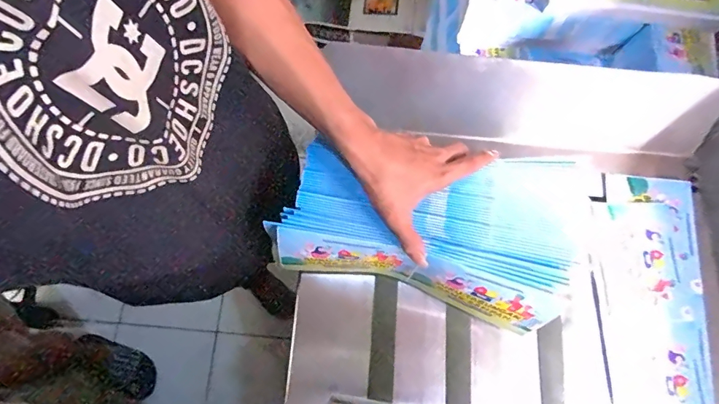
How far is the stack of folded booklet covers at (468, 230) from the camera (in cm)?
48.6
